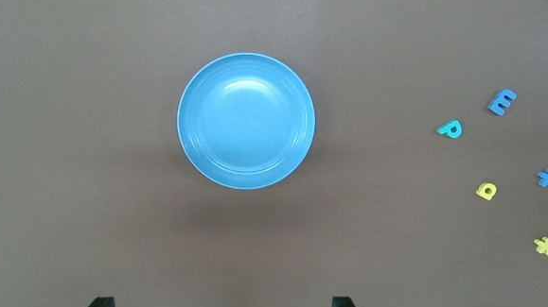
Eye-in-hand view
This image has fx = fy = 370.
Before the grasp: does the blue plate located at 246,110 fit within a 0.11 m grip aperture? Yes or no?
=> No
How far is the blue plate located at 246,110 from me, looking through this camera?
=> 0.541 m
